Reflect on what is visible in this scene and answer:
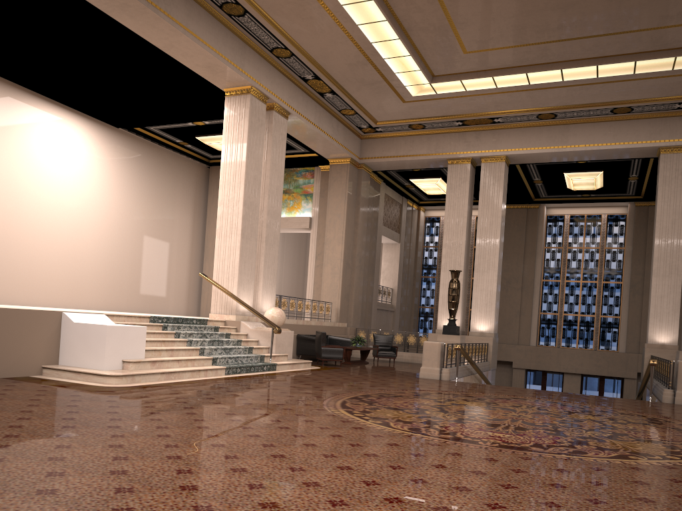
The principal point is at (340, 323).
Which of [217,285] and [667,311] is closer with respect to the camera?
[217,285]

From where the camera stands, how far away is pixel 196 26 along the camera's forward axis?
1145cm

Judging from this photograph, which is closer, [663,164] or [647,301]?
[663,164]

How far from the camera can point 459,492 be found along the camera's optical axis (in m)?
3.90

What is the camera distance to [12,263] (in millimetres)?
14435

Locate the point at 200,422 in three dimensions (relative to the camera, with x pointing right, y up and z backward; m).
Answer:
(-1.39, -0.98, -5.79)

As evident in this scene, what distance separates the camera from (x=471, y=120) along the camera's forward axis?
1705 centimetres

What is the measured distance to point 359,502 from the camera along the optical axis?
3528mm

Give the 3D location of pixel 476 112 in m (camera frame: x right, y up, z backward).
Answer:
(3.84, 5.97, -16.62)

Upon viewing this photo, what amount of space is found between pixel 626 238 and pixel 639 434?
17450mm

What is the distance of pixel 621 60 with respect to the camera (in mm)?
13073

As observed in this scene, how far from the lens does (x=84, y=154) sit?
638 inches

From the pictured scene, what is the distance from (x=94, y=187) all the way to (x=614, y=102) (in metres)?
14.3

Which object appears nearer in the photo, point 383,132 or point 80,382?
point 80,382

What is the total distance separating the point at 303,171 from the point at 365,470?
17.2m

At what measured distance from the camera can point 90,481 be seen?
11.7ft

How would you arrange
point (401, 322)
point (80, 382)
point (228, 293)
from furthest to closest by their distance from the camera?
point (401, 322)
point (228, 293)
point (80, 382)

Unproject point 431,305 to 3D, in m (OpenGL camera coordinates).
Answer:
(3.96, 0.75, -25.73)

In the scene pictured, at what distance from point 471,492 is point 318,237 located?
16520 mm

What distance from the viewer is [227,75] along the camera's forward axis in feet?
42.3

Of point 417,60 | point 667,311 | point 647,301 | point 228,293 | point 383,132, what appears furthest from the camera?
point 647,301

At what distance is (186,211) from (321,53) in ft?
27.9

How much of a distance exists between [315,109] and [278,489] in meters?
14.2
